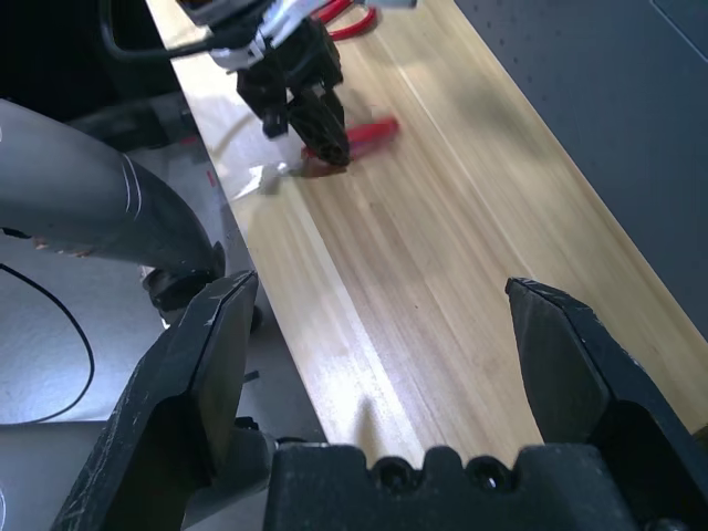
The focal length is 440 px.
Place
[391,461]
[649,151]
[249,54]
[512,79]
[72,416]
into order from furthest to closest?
[72,416] > [512,79] > [649,151] > [249,54] > [391,461]

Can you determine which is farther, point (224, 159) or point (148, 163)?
point (148, 163)

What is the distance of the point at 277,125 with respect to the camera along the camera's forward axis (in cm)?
30.0

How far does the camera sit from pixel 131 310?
3.023ft

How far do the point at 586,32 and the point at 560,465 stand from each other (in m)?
0.372

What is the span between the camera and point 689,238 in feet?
1.038

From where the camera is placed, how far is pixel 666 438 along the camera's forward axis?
2.75 inches

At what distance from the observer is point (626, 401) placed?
77 mm

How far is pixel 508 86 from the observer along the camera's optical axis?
41.4 cm

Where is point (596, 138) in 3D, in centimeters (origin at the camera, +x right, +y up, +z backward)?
(20.4, 10.4, -35.6)

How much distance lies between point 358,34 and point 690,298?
1.196 feet

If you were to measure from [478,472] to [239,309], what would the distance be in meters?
0.067

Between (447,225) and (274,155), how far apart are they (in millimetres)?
151

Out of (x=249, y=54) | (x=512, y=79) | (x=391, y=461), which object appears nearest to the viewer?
(x=391, y=461)

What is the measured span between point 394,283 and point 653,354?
0.200 m

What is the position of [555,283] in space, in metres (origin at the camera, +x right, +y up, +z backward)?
(0.161, -0.014, -0.339)

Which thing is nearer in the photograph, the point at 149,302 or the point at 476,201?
the point at 476,201

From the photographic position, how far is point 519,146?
0.387m

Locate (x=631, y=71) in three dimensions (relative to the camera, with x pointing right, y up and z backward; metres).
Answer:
(0.203, 0.139, -0.311)

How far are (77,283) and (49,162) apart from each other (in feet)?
2.355

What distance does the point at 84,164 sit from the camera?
0.350 m

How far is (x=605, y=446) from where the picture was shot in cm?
8.4

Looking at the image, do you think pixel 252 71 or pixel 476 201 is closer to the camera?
pixel 252 71
